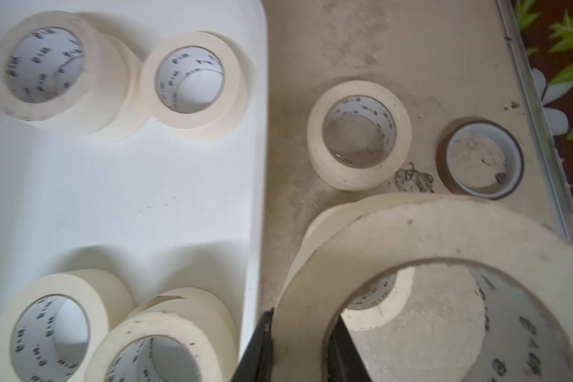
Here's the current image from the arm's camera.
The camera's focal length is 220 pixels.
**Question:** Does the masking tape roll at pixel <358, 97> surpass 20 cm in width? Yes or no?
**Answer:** No

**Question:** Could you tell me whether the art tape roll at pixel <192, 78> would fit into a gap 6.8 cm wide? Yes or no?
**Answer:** No

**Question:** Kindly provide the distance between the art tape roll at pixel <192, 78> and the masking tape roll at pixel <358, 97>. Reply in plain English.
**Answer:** ~22.0 cm

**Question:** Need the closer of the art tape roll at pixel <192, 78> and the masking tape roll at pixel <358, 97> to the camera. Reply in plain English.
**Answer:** I'd say the masking tape roll.

